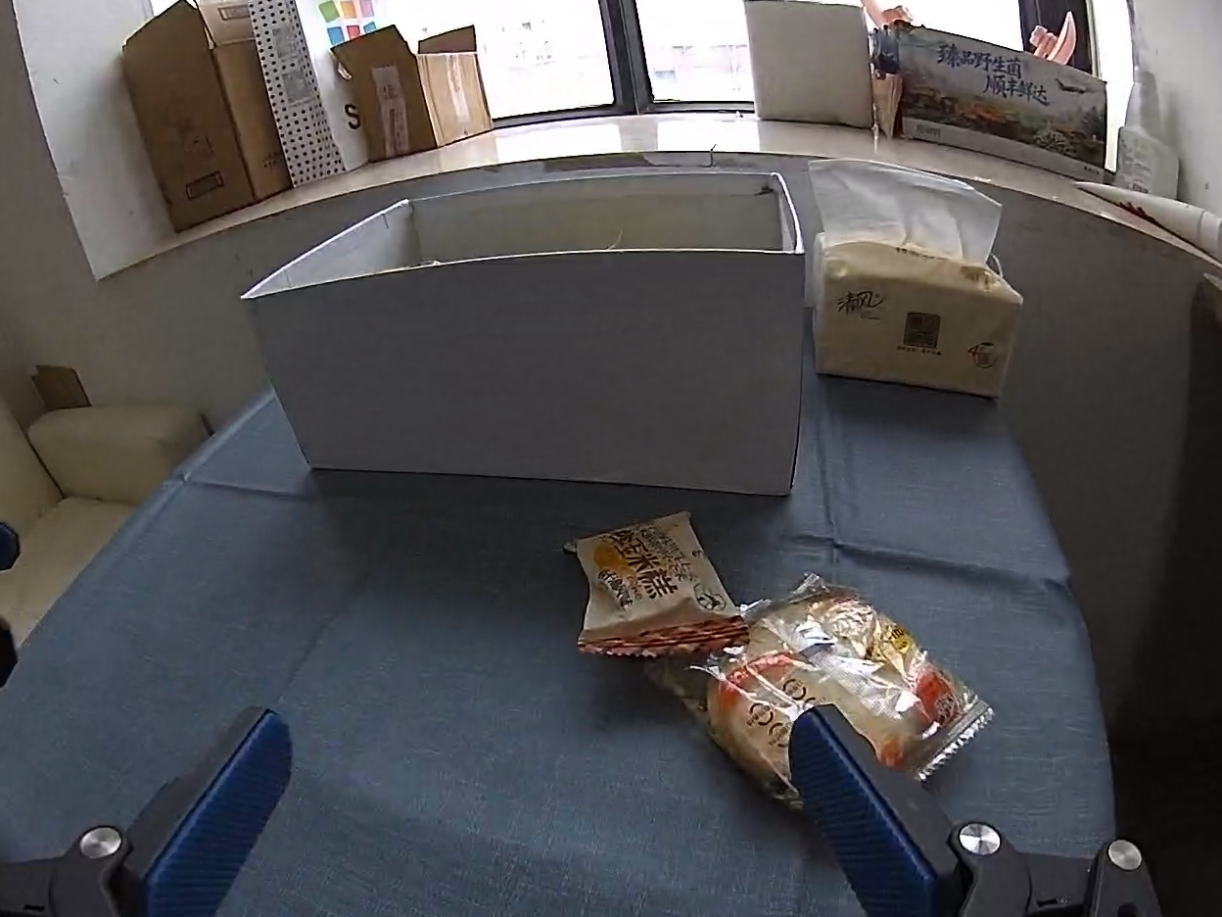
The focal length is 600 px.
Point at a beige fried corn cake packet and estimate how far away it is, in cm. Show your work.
Location: (656, 598)
Opposite edges: (585, 610), (717, 575)
Size in the image = √((717 - 585)² + (610 - 575)²) = 137 px
True size ≈ 5.2 cm
Distance = focal length × true size / size in the image = 600 × 5.2 / 137 = 22.8 cm
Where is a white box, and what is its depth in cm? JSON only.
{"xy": [581, 328], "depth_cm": 24.4}
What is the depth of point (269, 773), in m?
0.10
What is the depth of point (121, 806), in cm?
20.0
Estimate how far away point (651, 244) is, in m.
0.39
